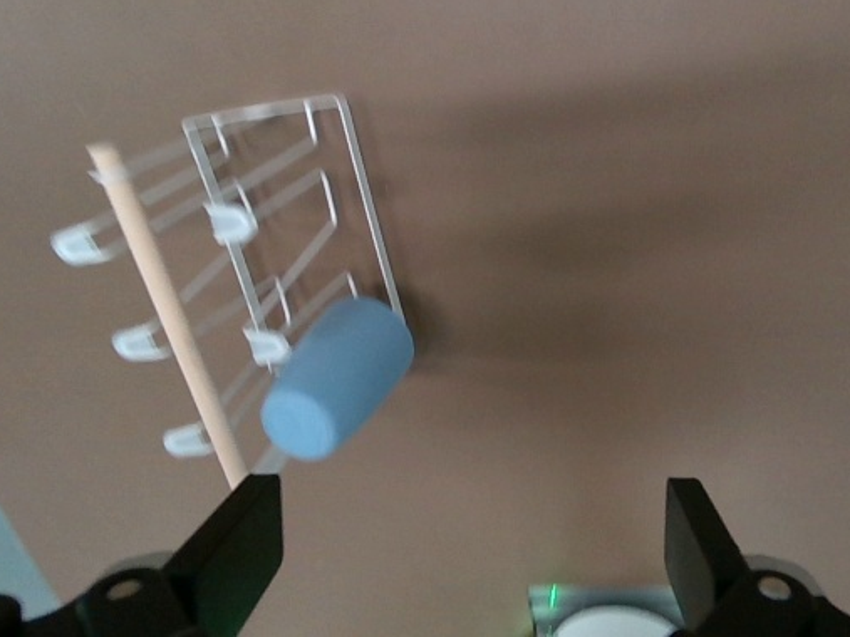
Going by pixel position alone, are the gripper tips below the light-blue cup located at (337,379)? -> Yes.
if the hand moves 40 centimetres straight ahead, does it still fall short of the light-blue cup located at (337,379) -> No.
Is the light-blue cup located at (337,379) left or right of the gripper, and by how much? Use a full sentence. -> To line the gripper up with the light-blue cup located at (337,379), it needs to move 10.8 centimetres left.
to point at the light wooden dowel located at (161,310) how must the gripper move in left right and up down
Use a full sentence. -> The in-plane displacement between the gripper axis and the light wooden dowel located at (161,310) amounts to 19.2 centimetres left and 0.5 centimetres up.
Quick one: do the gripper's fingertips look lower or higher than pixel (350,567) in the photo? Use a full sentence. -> In the photo, the gripper's fingertips appear higher than pixel (350,567).
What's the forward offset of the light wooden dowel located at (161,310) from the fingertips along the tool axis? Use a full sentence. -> Depth-wise, along the approach, the light wooden dowel located at (161,310) lies in front of the fingers by 20.2 centimetres.
